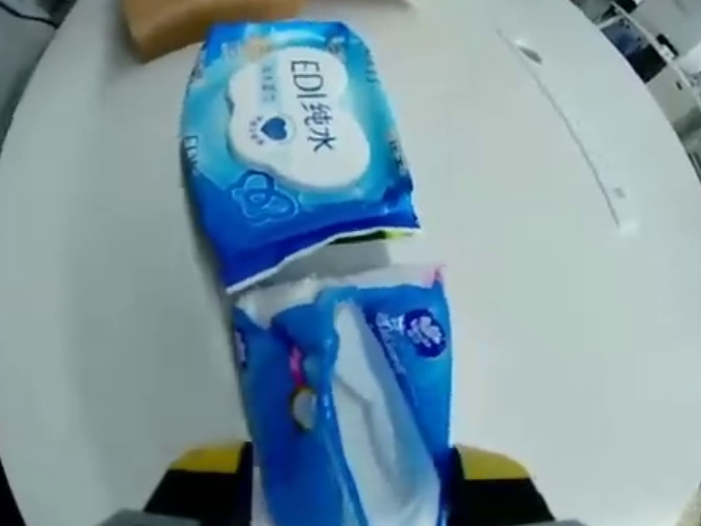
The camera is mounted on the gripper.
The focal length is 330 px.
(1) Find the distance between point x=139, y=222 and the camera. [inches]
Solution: About 6.5 inches.
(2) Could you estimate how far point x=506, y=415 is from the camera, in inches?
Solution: Roughly 6.7 inches.
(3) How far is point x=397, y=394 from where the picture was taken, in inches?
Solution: I'd estimate 4.2 inches.
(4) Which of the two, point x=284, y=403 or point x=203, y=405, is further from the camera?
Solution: Point x=203, y=405 sits farther back.
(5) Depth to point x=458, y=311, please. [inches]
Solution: Its depth is about 7.3 inches.
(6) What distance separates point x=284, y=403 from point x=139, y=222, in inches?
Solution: They're about 5.4 inches apart.
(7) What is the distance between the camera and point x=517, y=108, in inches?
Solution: Somewhere near 10.5 inches.
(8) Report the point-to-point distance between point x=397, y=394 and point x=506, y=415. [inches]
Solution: Close to 4.5 inches.
